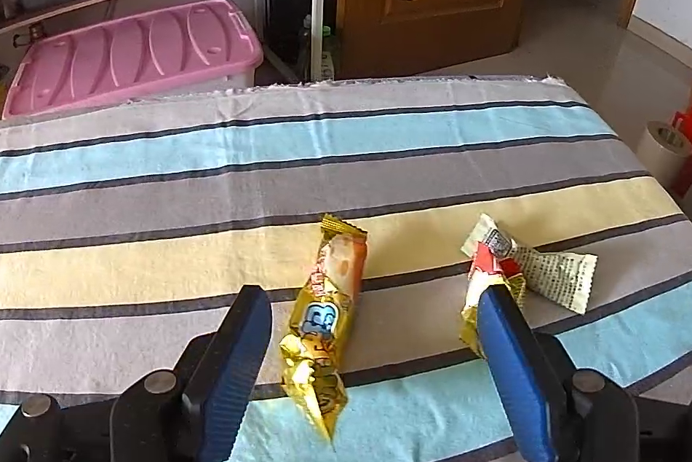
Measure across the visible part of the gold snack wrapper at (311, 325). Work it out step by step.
Real size ≈ 2.8 cm
Endpoints: (289, 322), (349, 330)
Apparent size = √((349 - 289)² + (330 - 322)²) = 61 px
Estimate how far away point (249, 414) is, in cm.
17.2
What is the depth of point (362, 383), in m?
0.190
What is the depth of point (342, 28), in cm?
116.7
